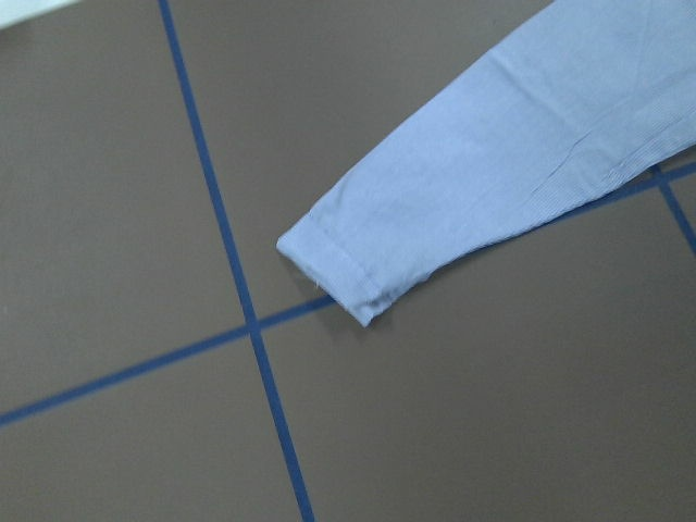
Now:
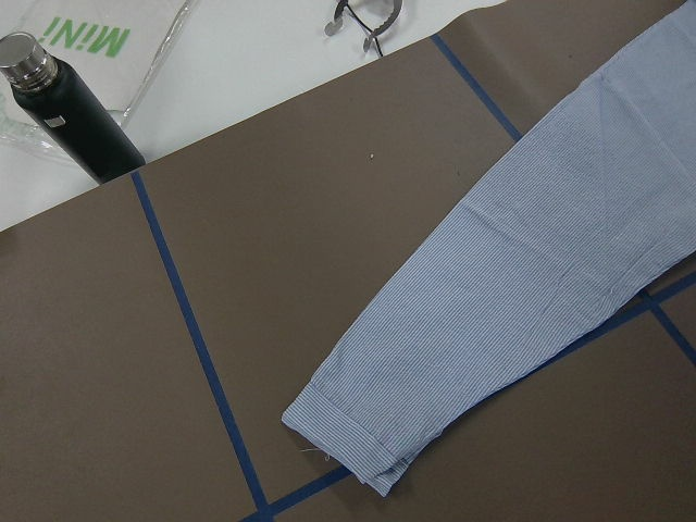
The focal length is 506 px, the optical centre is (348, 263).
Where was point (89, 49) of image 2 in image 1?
out of view
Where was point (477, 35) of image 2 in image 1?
out of view
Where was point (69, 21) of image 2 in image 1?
out of view
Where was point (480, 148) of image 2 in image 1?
hidden
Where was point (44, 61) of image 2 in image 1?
out of view
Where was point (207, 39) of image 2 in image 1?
out of view
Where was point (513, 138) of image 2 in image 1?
hidden
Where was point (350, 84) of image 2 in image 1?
out of view
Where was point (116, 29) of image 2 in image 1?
out of view
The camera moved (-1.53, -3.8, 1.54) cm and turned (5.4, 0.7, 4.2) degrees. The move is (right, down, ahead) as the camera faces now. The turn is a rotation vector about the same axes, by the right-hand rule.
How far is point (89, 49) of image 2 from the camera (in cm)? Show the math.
Match in image 1: out of view, so can't triangulate
Depth ≈ 82.0 cm
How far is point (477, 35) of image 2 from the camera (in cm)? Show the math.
Match in image 1: out of view, so can't triangulate
Depth ≈ 62.3 cm
